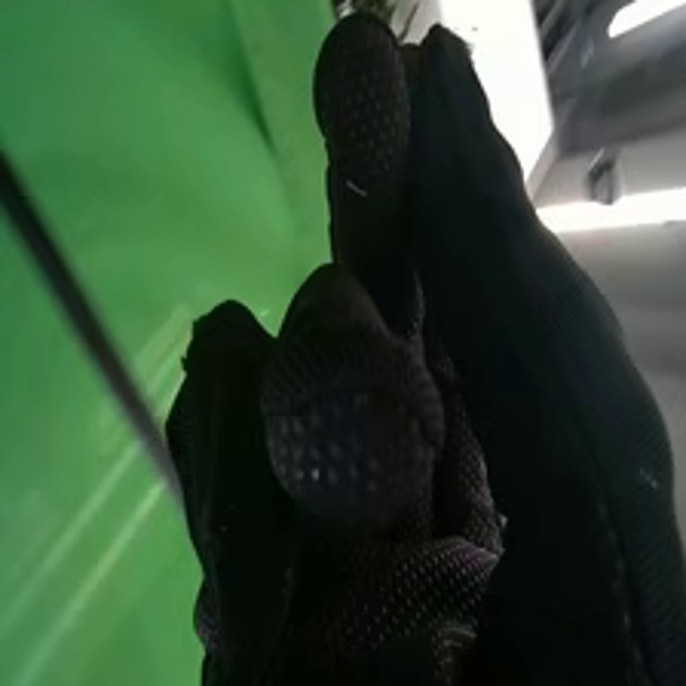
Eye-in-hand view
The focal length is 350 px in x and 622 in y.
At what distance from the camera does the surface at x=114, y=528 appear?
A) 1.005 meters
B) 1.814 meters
A)
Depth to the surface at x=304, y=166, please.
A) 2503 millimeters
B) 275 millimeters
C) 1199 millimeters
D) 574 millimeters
C)
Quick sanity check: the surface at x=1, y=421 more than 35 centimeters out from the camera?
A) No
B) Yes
B)
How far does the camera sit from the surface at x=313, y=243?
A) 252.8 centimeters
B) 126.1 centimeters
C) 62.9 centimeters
B)
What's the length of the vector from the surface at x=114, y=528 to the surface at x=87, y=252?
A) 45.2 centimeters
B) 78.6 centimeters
A)
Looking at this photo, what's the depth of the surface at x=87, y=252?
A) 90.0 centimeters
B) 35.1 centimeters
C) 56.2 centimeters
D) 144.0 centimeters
A)
